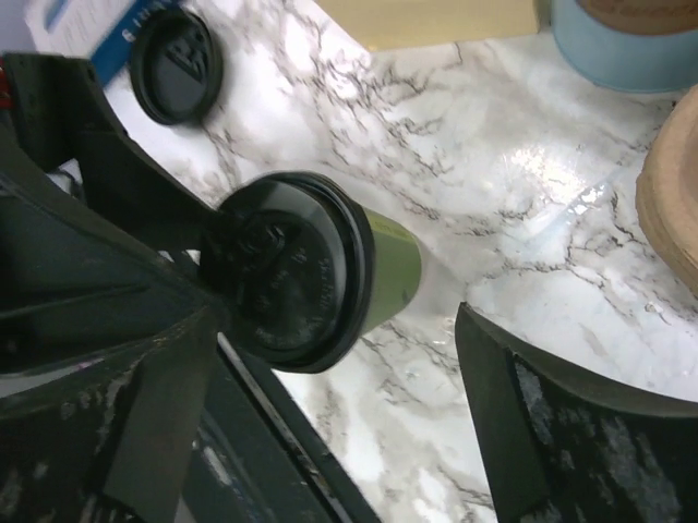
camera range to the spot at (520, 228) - 25cm.
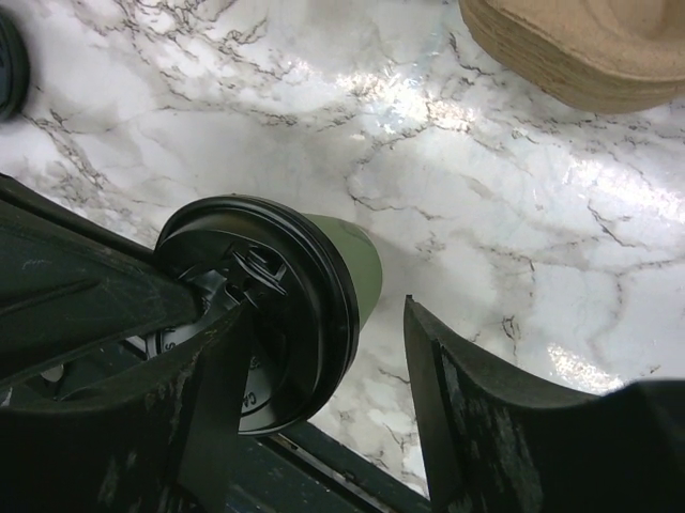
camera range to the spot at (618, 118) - 20cm.
